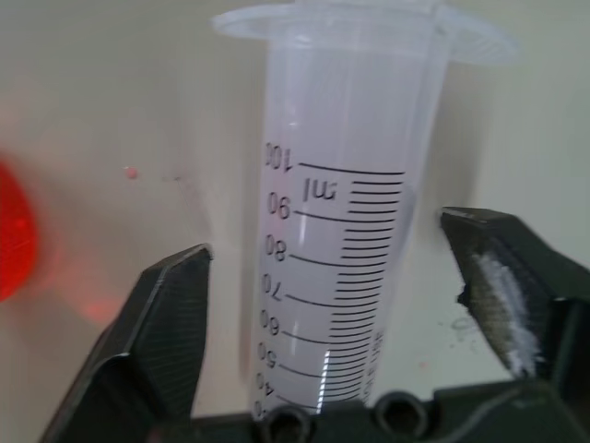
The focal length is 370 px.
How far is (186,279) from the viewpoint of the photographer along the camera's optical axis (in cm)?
8.6

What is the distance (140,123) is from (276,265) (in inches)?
2.16

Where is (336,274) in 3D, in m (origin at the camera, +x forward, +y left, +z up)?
(0.079, -0.010, -0.011)

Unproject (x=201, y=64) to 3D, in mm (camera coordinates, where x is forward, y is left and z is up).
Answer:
(91, 22, 40)

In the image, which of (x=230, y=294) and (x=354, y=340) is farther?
(x=230, y=294)

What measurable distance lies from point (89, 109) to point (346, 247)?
78mm

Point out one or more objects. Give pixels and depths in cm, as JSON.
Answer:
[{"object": "syringe", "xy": [341, 278], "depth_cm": 7.9}]

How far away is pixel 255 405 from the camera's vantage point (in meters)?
0.095

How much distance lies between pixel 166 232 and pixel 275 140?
0.052m

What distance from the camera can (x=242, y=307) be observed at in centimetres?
11.6

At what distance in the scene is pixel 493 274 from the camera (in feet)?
0.241

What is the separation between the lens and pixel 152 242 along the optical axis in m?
0.109

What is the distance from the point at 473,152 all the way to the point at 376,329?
0.175 feet

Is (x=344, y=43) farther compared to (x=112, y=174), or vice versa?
(x=112, y=174)

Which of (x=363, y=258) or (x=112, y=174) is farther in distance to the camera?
(x=112, y=174)

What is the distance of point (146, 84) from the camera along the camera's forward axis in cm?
9.5

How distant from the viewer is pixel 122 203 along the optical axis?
106 mm

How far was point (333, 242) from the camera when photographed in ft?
0.251
